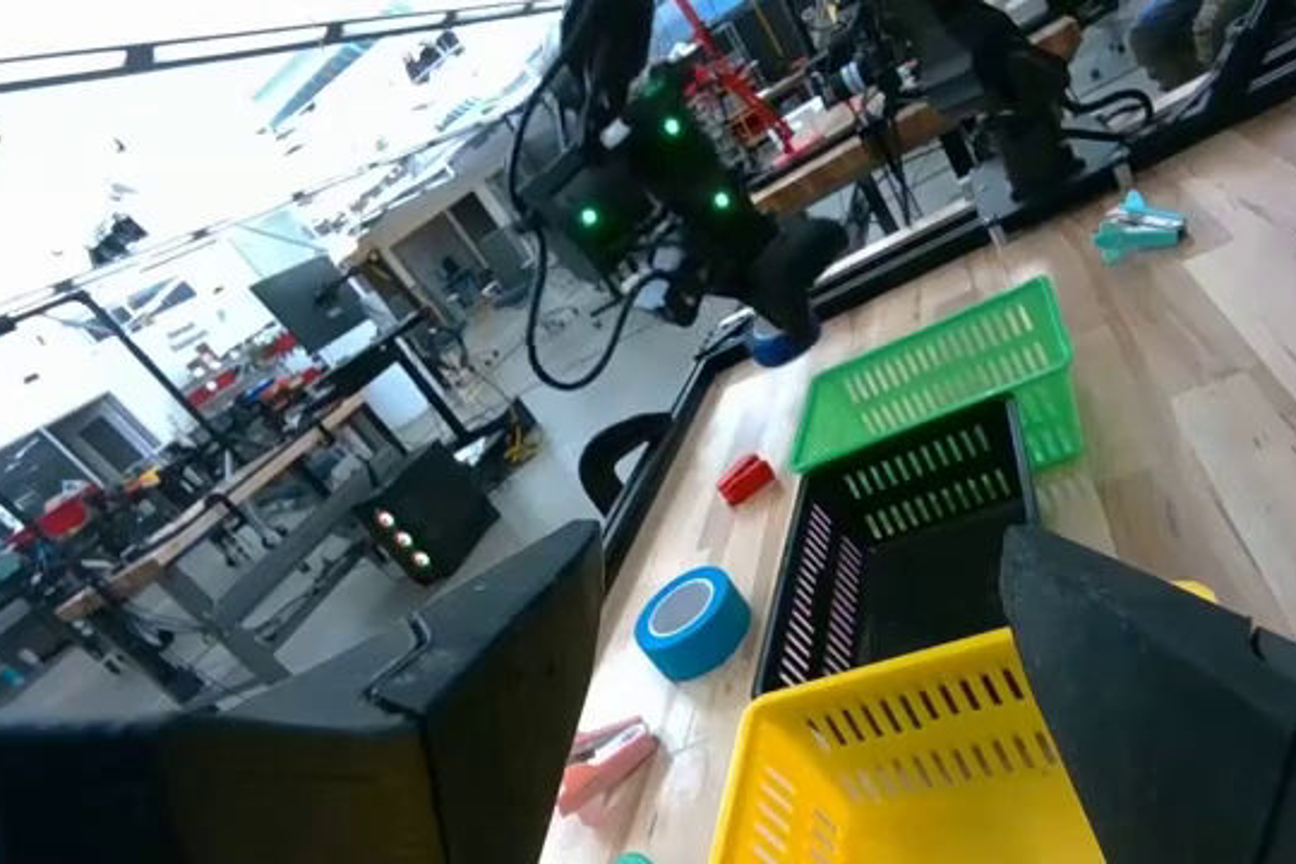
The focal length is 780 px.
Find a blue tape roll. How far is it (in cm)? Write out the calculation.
Location: (694, 620)
Opposite edges: (650, 660), (735, 589)
Span in pixels = √((735 - 650)² + (660 - 589)²) = 111 px
Actual span ≈ 5.8 cm
Depth = focal length × actual span / span in pixels = 780 × 5.8 / 111 = 40.8 cm
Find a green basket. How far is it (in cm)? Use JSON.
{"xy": [992, 351], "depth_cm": 45.9}
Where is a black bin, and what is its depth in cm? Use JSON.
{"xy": [908, 512], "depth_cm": 40.1}
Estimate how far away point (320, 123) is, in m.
4.110
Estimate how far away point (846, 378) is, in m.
0.500
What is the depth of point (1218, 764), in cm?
6.5
